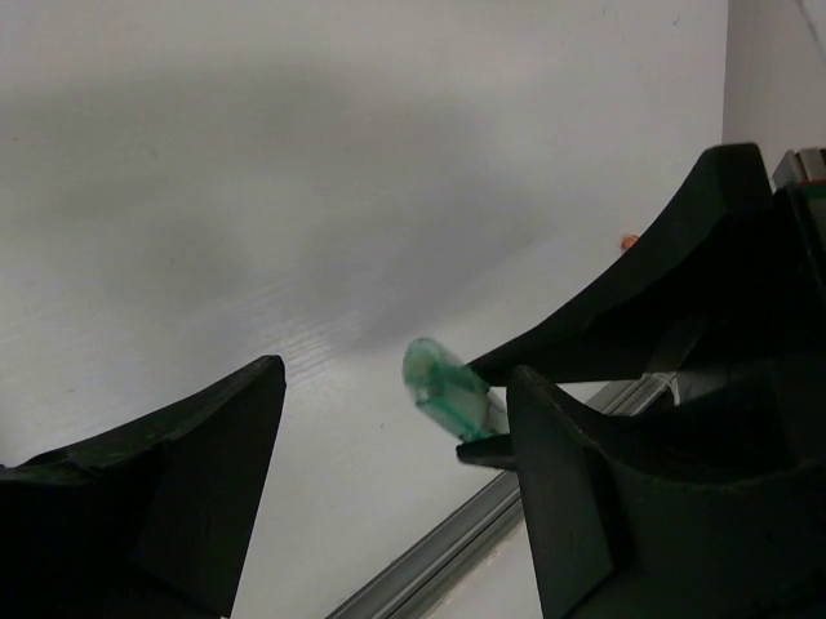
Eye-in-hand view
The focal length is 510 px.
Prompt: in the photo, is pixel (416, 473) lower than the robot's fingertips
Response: Yes.

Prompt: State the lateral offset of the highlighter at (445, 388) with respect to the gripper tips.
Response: Maybe 1.6 centimetres to the right.

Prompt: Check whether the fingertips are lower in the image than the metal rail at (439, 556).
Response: No.

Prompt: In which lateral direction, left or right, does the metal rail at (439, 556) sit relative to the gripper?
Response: I'm going with right.

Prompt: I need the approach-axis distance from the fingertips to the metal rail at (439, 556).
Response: The metal rail at (439, 556) is 2.4 centimetres ahead.

